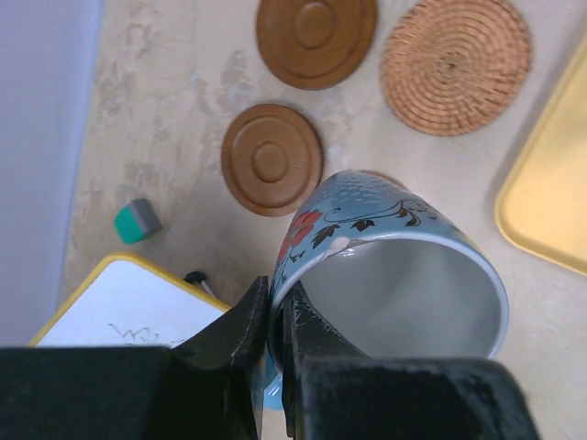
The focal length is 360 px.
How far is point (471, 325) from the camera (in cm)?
13.5
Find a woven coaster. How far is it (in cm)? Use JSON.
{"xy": [455, 66], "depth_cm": 27.6}
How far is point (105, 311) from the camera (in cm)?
31.9
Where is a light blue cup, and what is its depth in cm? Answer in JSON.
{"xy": [402, 283], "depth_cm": 17.8}
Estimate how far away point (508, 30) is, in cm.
25.8
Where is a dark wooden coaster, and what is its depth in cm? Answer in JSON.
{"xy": [313, 43], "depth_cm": 31.1}
